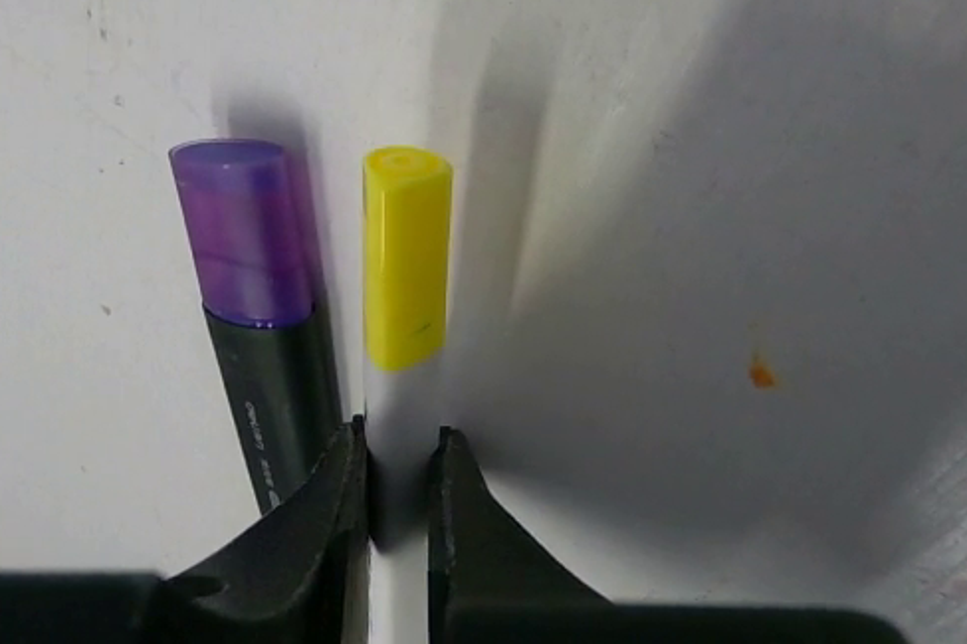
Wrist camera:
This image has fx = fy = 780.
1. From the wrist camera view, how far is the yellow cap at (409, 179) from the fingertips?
2.4 inches
